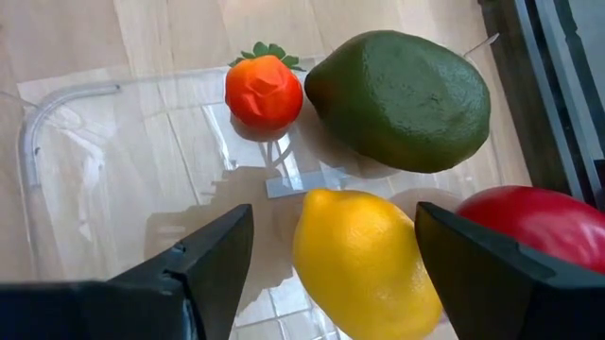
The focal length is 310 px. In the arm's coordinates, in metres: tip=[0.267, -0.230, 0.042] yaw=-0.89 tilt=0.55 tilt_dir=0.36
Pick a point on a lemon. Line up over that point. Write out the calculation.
Lemon: at (364, 260)
Going straight down, the gripper lands at: (330, 223)
Error right in the picture ≈ 0.009 m
Error up in the picture ≈ -0.011 m
Picture right, in the arm's axes = (cos(yaw), sin(yaw)) = (cos(-0.89), sin(-0.89)) = (0.629, -0.777)
Picture up, in the arm's axes = (-sin(yaw), cos(yaw)) = (0.777, 0.629)
Move = error right × picture right + error up × picture up = 0.009 × (0.629, -0.777) + (-0.011) × (0.777, 0.629) = (-0.003, -0.014) m
Target = tip + move = (0.267, -0.230) + (-0.003, -0.014) = (0.264, -0.244) m
Length of the move = √((-0.003)² + (-0.014)²) = 0.014 m
Lined up before moving (within 0.02 m)? 0.014 < 0.02, so yes
